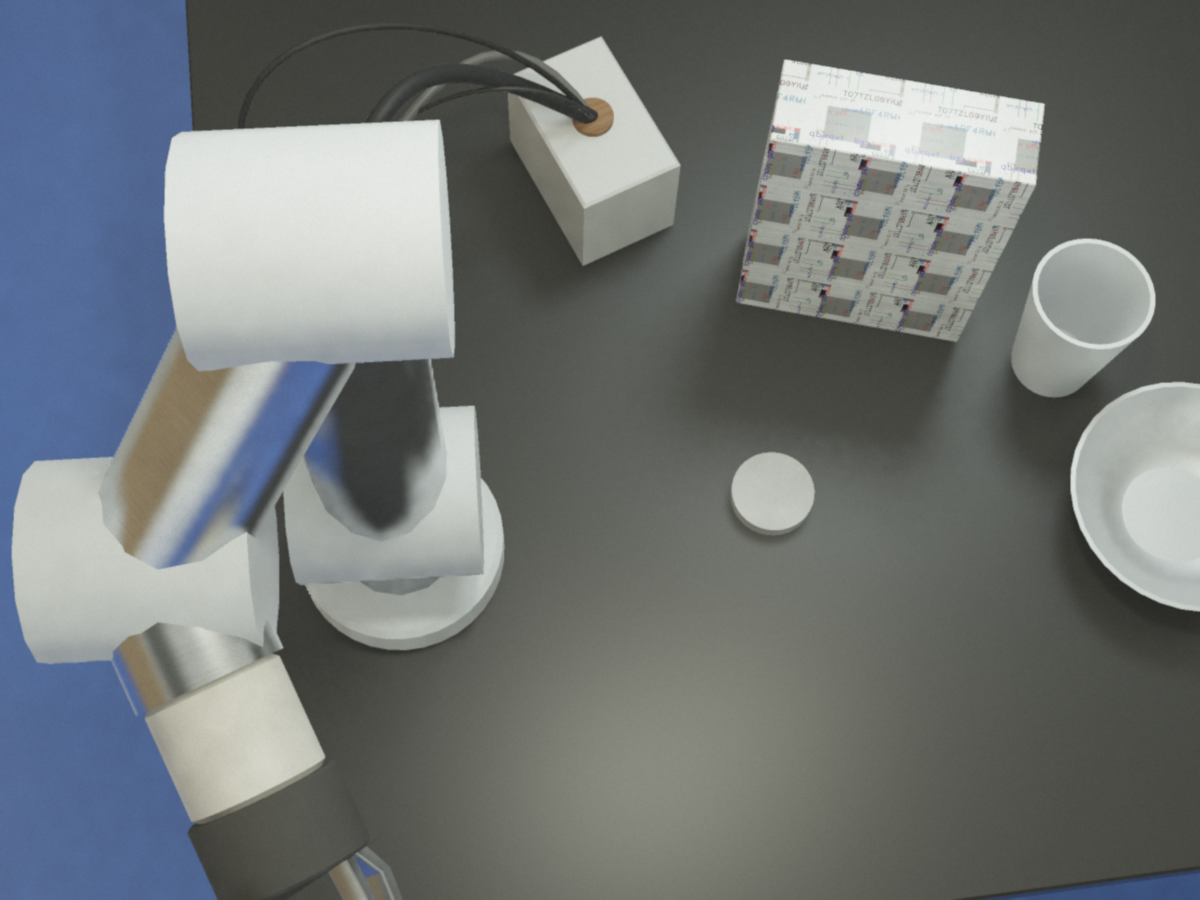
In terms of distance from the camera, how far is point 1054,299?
119.9 centimetres

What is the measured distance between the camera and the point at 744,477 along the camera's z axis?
1177 millimetres

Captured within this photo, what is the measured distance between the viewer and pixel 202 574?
833mm

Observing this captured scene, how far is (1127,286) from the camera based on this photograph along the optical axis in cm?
115.2

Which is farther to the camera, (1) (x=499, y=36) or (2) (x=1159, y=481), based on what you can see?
(1) (x=499, y=36)

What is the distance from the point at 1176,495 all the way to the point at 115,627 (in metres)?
0.722

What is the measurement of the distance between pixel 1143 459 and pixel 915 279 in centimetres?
20.8

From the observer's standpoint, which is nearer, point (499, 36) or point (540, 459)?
point (540, 459)

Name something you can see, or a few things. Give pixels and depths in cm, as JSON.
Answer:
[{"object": "cup", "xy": [1083, 309], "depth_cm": 120.2}, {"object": "cap", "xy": [772, 493], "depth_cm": 117.3}]

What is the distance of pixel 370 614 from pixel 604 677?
159 mm

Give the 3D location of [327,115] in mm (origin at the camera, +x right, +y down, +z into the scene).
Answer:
(-203, -249, 1287)

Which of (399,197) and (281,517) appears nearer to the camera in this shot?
(399,197)

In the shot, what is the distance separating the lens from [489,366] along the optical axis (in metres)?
1.215

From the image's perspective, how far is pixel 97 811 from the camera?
1866 millimetres

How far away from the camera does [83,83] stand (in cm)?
219.8

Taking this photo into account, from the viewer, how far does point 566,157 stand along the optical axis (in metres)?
1.178

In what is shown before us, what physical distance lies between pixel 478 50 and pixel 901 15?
0.326m

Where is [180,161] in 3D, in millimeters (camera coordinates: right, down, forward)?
(-174, -120, 716)
